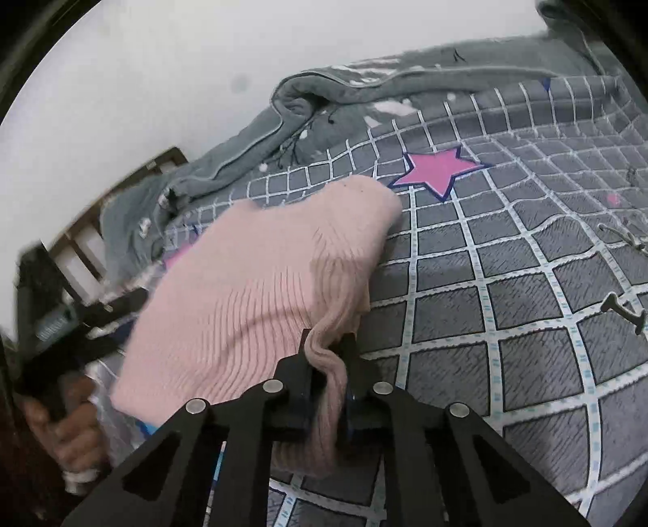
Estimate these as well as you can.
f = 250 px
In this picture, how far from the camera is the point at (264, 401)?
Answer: About 70mm.
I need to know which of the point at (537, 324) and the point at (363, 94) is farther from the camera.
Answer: The point at (363, 94).
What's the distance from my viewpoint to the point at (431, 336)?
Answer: About 112mm.
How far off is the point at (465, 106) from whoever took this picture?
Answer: About 249mm.
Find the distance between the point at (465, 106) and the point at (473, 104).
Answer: About 14mm.
